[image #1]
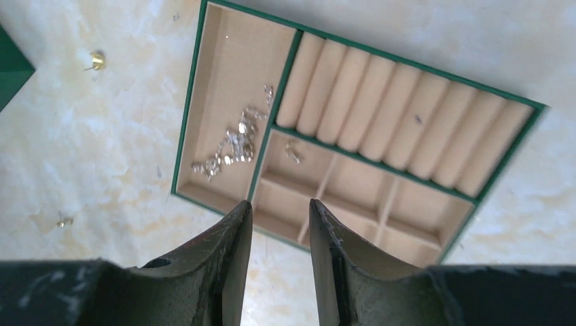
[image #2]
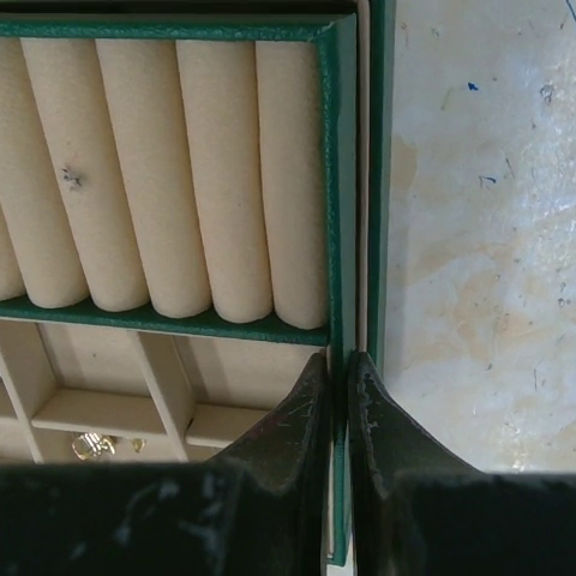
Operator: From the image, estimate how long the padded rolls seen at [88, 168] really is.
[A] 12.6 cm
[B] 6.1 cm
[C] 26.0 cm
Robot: B
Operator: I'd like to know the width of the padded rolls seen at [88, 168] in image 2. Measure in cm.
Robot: 1.3 cm
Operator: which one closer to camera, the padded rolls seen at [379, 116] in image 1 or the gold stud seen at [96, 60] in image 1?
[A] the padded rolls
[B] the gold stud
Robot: A
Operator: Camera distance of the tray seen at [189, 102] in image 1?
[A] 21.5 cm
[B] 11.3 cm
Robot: A
